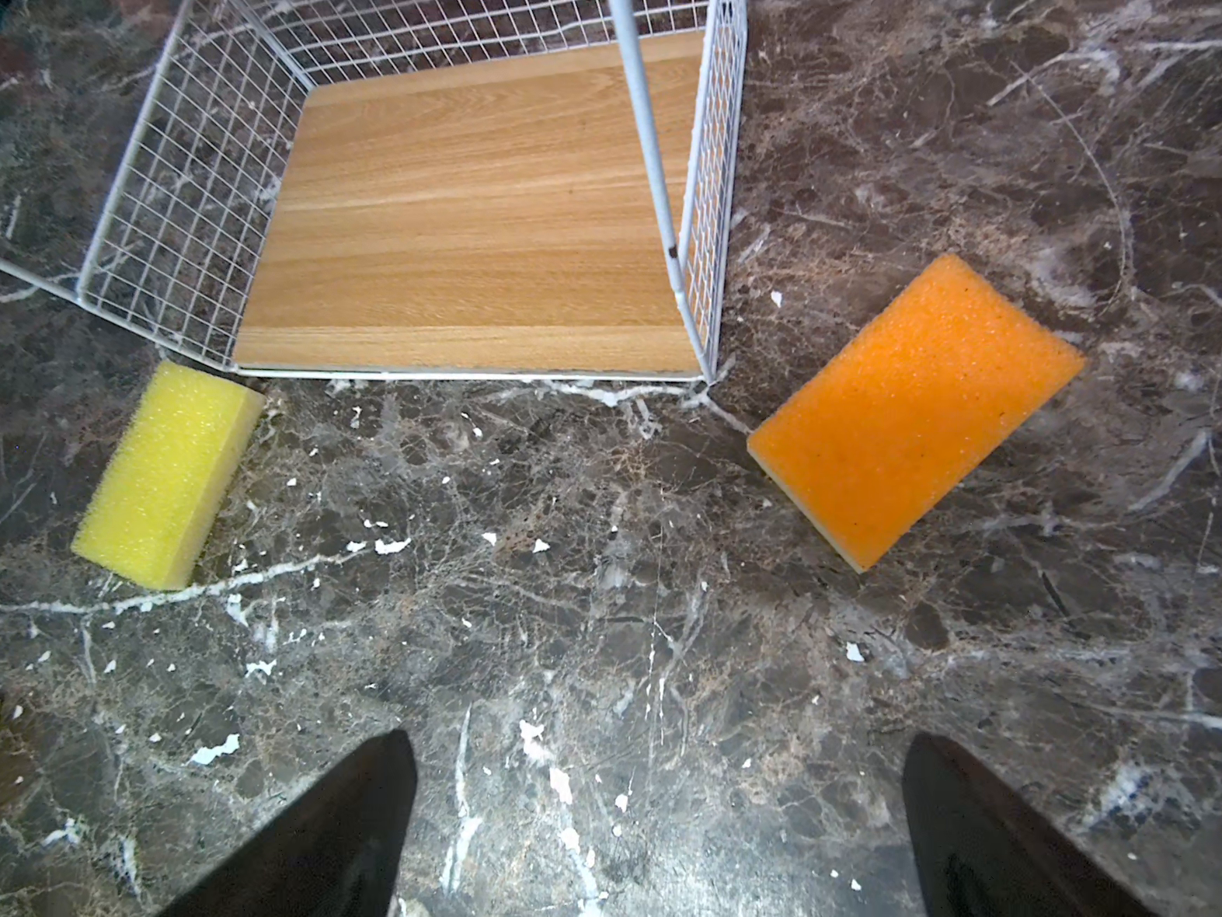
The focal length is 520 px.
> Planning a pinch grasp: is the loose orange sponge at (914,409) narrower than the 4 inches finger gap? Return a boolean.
true
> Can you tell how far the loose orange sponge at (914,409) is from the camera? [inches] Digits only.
8.5
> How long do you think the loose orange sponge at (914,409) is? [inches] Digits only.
4.6
